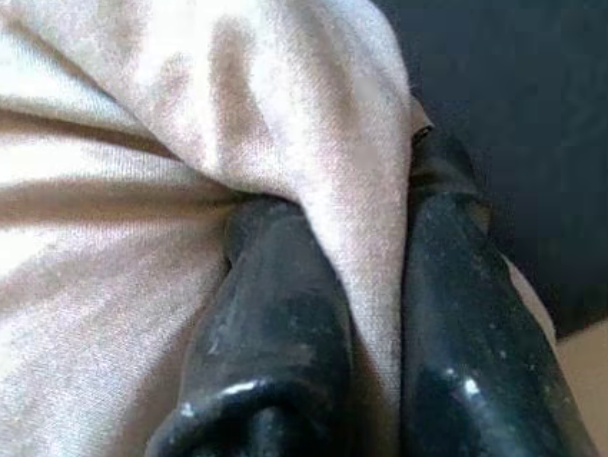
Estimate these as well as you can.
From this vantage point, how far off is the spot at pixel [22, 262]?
Approximately 8.5 cm.

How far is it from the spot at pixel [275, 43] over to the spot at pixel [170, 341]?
Approximately 4.3 cm.

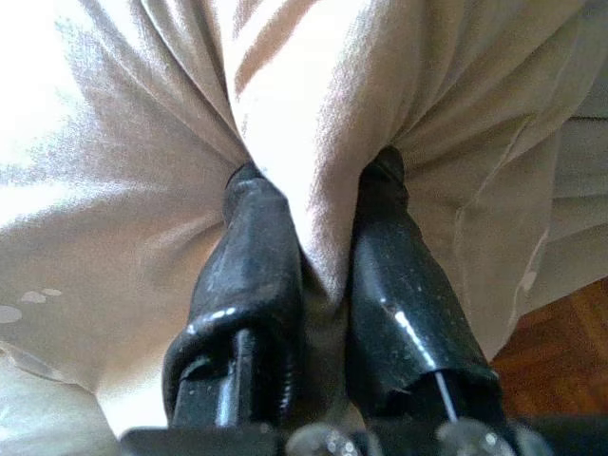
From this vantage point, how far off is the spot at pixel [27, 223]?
Approximately 9.6 cm.

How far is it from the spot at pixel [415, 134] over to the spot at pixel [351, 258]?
Approximately 4.4 cm.

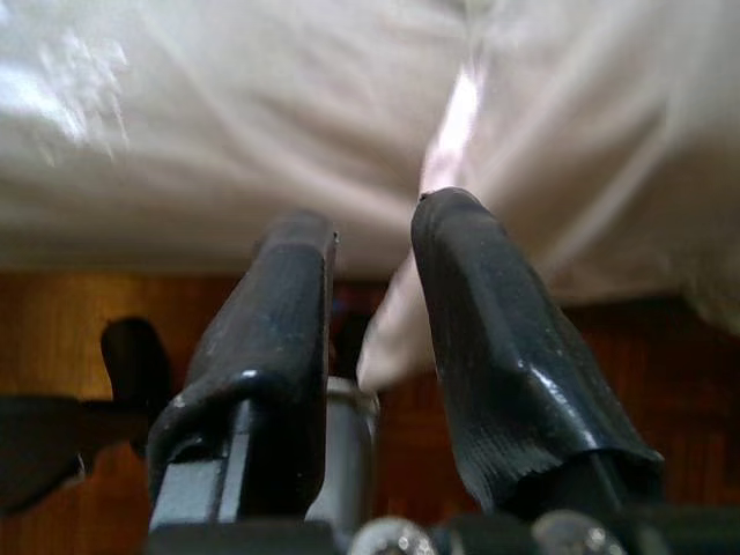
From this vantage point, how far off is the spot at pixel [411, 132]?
Approximately 20.4 cm.

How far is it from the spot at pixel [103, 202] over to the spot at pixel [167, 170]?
Approximately 3.5 cm.

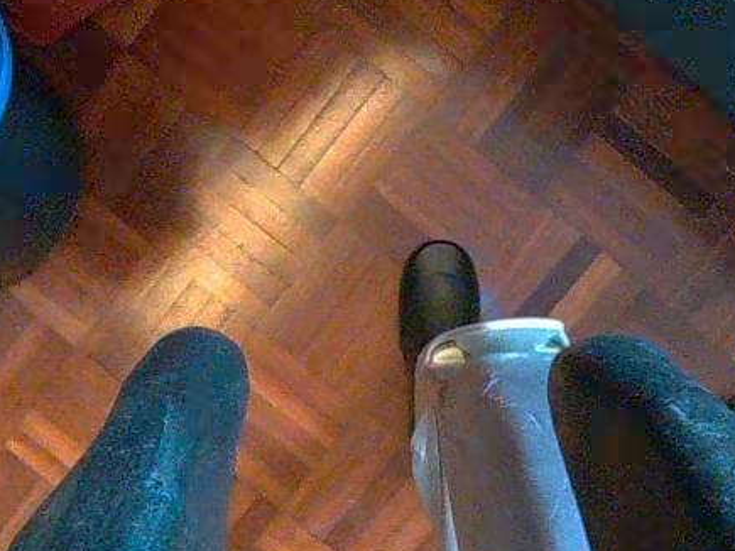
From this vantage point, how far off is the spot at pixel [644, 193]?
Approximately 62.1 cm.

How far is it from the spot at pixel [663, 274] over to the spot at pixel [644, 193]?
Approximately 7.6 cm.

